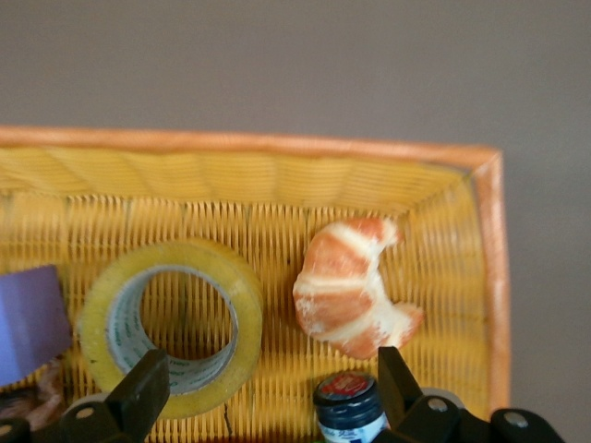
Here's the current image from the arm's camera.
The croissant at (x=345, y=309): how far in front of the fingers, along the direction the hand points in millimeters? Just the number.
60
To line the tool tip up with the wicker basket at (x=89, y=196), do you move up or down in the image?
up
Camera-to-tape at (x=114, y=339) range in millimeters? Just the number.
224
how much to nudge the hand left or right for the tape at (x=114, y=339)
Answer in millimeters. Just the number. Use signs: + is left.
105
What's the sideways correction so the jaws line up with the croissant at (x=345, y=309) in millimeters? Just the number. Positive means left.
-42
